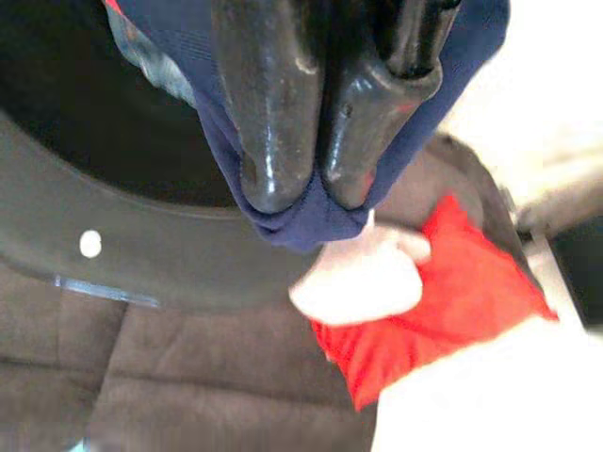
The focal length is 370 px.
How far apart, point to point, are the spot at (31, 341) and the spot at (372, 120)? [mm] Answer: 936
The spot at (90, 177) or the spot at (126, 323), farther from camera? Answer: spot at (126, 323)
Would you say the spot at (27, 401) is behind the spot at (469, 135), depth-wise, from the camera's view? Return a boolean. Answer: False
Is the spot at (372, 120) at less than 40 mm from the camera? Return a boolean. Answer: False
